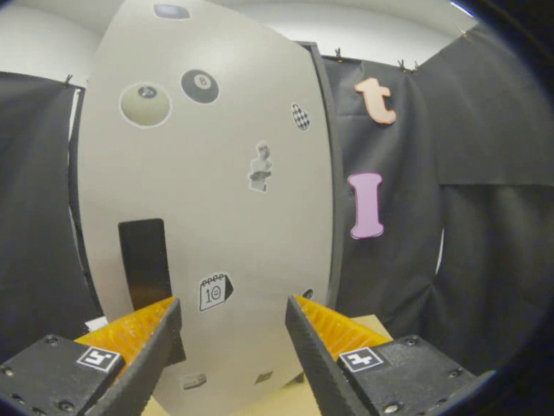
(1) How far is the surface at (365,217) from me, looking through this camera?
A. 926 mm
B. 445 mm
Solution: A.
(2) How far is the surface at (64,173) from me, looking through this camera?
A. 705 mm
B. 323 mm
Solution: A.
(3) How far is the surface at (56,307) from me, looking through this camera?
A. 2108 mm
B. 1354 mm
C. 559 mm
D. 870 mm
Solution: C.
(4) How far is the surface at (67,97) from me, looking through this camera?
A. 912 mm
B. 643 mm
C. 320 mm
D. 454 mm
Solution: B.
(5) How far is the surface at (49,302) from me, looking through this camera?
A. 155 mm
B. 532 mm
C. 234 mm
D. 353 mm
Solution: B.
